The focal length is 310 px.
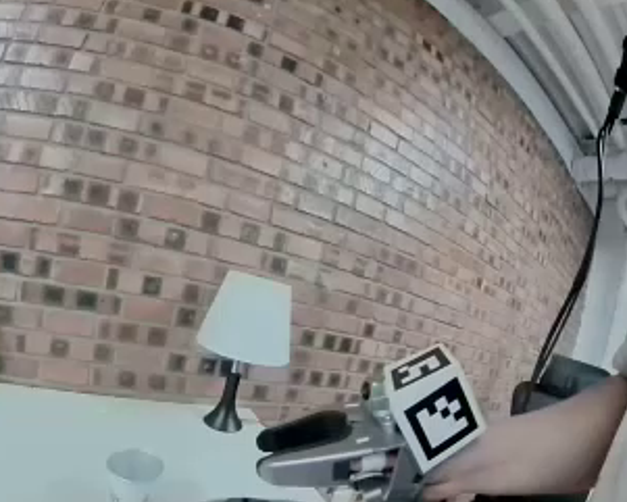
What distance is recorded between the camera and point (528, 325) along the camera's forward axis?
177.6 cm

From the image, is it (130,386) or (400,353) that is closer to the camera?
(130,386)

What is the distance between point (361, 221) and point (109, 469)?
3.033 feet

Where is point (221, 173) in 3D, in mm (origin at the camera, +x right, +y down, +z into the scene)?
(-220, -199, 790)

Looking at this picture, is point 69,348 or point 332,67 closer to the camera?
point 69,348

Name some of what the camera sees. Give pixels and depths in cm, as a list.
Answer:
- cup (132, 480): 29.0 cm

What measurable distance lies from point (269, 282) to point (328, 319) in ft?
1.107

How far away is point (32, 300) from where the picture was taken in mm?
529

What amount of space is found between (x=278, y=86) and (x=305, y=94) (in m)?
0.084

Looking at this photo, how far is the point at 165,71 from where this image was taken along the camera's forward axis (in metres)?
0.723

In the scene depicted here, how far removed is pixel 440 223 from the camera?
1240mm

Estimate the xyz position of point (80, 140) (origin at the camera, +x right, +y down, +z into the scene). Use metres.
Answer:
(-0.499, -0.286, 0.611)

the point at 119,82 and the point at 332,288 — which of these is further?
the point at 332,288

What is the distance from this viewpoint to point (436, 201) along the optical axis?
1228mm

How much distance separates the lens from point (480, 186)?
1.403 metres

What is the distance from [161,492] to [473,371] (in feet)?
5.023

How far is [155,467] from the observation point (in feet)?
1.020

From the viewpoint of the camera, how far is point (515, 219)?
1.599m
